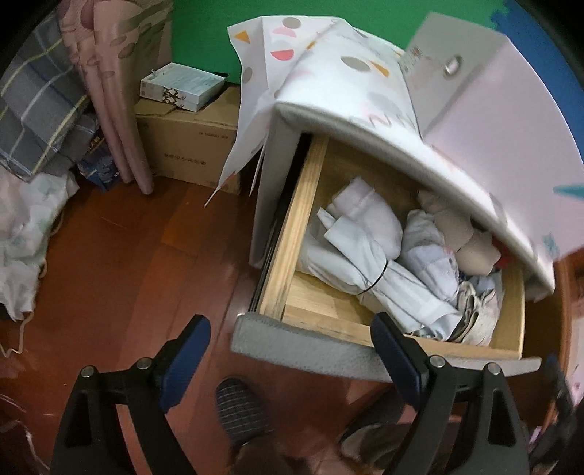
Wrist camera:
What distance separates the spot at [135, 106] from the spot at [120, 299]?
[A] 466 mm
[B] 177 mm
[C] 287 mm
[D] 109 mm
Answer:
[A]
From the camera's point of view, is the spot at [216, 274] or the spot at [330, 70] farther away?
[A] the spot at [216, 274]
[B] the spot at [330, 70]
Answer:
[A]
Find the difference in distance from the camera, the spot at [120, 299] versus the spot at [390, 140].
[A] 227 mm
[B] 321 mm
[C] 161 mm
[D] 115 mm
Answer:
[B]
How far away from the viewer does the spot at [290, 132] sit?
[A] 209 mm
[B] 133 mm
Answer:
[B]
